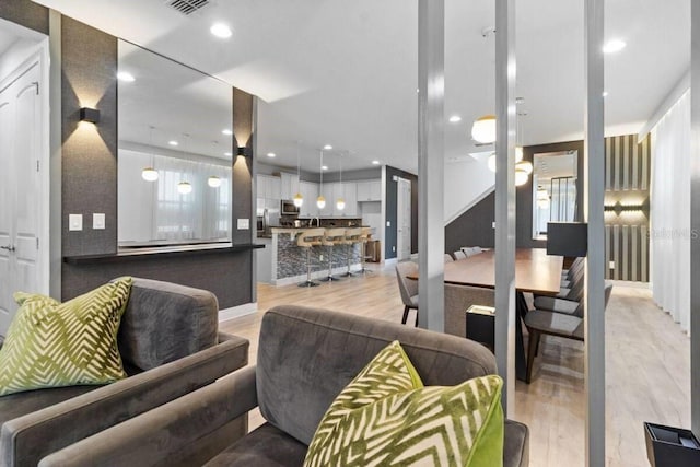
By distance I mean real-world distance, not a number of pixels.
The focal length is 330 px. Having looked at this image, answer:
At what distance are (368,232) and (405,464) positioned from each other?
7521mm

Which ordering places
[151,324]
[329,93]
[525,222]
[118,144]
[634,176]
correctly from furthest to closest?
[525,222] > [634,176] > [329,93] > [118,144] > [151,324]

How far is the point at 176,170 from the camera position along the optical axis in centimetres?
392

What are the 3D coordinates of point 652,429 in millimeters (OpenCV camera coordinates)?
(918, 594, 1016)

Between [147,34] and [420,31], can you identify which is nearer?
[420,31]

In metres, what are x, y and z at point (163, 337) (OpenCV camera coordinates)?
(-0.82, 0.46, 1.47)

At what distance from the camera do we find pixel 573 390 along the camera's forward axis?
2338 millimetres

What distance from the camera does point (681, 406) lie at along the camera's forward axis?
2141 millimetres

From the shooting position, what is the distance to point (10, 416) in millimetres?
1158

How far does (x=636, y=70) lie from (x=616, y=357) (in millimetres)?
3052

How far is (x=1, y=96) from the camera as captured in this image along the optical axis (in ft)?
10.6

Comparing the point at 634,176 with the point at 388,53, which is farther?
the point at 634,176

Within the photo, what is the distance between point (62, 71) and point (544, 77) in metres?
4.66

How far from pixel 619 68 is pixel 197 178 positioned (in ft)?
16.1

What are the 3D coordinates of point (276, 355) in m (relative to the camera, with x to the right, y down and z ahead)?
(-0.26, 0.43, 1.19)

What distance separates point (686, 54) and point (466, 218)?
452 cm

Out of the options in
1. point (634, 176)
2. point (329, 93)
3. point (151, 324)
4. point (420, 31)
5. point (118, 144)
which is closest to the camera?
point (420, 31)

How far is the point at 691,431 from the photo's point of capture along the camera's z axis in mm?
1020

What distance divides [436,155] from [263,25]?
2.43m

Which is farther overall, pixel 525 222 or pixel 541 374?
pixel 525 222

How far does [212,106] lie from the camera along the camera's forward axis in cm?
411

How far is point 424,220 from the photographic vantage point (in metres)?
1.22

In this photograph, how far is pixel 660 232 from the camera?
501cm
